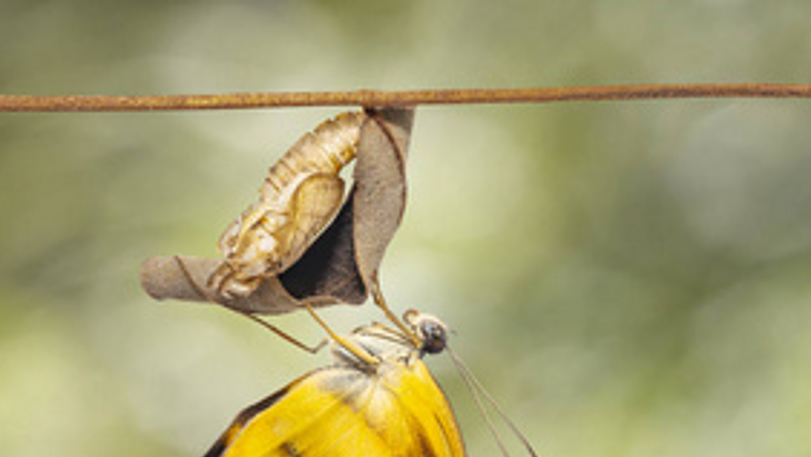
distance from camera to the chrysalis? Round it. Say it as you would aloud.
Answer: twelve centimetres
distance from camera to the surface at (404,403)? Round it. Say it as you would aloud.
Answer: thirteen centimetres
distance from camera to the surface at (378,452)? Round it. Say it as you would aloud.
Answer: thirteen centimetres
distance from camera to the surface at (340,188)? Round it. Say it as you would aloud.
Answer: twelve centimetres
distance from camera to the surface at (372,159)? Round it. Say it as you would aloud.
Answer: twelve centimetres
